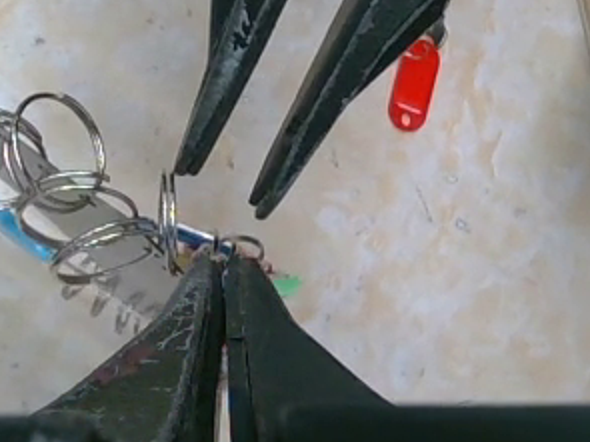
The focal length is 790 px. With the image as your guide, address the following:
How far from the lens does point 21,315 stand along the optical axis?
1.071 feet

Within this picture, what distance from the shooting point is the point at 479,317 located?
1.379 ft

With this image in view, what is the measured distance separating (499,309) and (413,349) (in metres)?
0.056

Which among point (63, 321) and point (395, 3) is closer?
point (395, 3)

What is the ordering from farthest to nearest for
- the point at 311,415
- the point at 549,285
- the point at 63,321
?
the point at 549,285
the point at 63,321
the point at 311,415

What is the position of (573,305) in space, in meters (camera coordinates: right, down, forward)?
(0.153, 0.046, 0.446)

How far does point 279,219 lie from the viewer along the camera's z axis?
37.5 centimetres

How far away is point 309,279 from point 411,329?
0.062 metres

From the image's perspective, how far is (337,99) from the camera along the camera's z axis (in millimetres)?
153

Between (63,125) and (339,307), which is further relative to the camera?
(339,307)

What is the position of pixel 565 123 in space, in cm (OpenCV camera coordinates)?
(15.1, -5.5, 44.6)

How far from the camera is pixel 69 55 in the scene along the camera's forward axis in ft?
1.102

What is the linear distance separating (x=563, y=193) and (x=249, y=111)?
0.623 feet

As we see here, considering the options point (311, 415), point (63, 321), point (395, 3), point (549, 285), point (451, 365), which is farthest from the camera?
point (549, 285)

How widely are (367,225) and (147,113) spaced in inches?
4.83

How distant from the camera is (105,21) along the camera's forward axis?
34.3 cm

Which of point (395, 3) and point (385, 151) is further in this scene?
point (385, 151)

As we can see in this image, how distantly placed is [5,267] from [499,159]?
259 mm

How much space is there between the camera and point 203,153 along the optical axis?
0.158 metres

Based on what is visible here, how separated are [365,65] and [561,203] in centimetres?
32.4

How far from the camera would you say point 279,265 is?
37.6cm

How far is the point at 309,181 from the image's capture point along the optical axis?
382 millimetres

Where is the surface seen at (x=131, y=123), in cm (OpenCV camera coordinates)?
(-7.4, -4.4, 34.7)
